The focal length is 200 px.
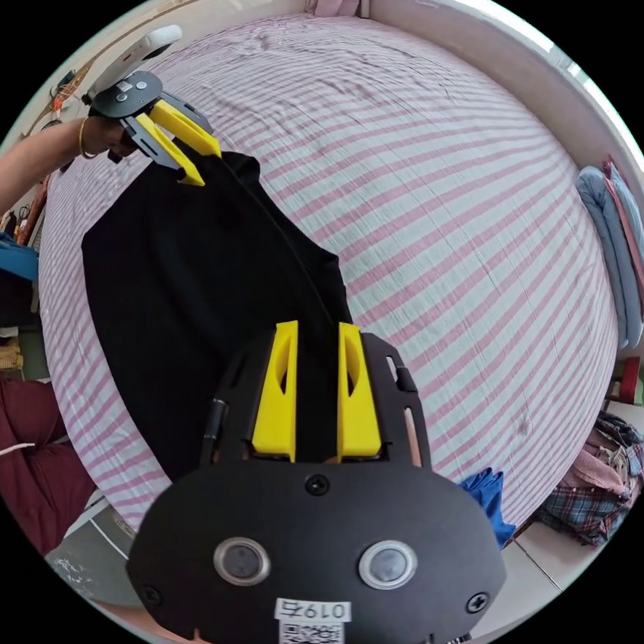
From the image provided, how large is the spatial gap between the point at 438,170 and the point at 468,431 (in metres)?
0.334

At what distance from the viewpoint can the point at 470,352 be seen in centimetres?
18.9

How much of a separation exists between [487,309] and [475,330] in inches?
1.25

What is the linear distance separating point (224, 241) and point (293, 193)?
0.096 metres

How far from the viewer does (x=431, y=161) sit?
8.08 inches

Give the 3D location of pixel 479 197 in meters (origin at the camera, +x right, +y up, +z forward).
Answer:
(0.218, 0.174, 0.201)

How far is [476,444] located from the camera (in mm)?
180

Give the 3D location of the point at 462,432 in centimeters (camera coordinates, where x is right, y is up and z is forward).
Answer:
(16.5, -12.7, 18.3)

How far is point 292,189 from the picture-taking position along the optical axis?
0.678 feet

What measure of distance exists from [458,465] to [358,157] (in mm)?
403

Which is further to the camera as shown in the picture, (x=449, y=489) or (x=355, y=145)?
(x=355, y=145)

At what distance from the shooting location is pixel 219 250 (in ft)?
0.634

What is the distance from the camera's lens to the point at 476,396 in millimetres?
185

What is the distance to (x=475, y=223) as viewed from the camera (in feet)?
0.652

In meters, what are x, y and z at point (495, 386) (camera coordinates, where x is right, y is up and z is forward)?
(0.210, -0.076, 0.185)

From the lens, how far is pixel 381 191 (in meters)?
0.203

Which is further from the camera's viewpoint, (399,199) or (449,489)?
(399,199)

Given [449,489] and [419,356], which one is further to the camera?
[419,356]

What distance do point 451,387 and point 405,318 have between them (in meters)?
0.093

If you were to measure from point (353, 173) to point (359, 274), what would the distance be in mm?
129

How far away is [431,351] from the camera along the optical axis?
0.191 meters
